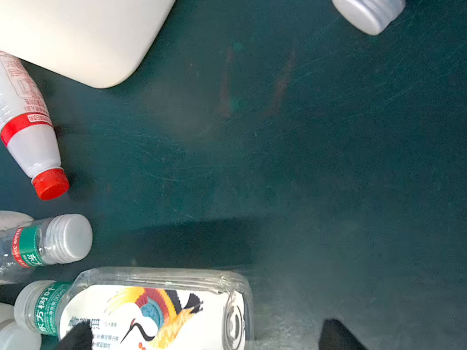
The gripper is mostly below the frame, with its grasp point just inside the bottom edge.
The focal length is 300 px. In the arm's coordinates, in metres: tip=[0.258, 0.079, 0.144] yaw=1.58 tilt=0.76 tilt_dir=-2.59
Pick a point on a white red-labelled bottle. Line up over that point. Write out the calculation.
White red-labelled bottle: pixel (16, 108)
Where the gripper would land: (279, 274)
Gap right in the image ≈ -0.243 m
Gap up in the image ≈ 0.140 m
Image right, in the arm's axes = (cos(yaw), sin(yaw)) = (cos(1.58), sin(1.58)) = (-0.009, 1.000)
Image up, in the arm's axes = (-sin(yaw), cos(yaw)) = (-1.000, -0.009)
Move = gap right × image right + gap up × image up = -0.243 × (-0.009, 1.000) + 0.140 × (-1.000, -0.009) = (-0.138, -0.244) m
Goal = tip + move = (0.258, 0.079) + (-0.138, -0.244) = (0.120, -0.165) m
Length of the move = √((-0.138)² + (-0.244)²) = 0.280 m
Lined up already (within 0.02 m)? 0.280 ≥ 0.02, so no
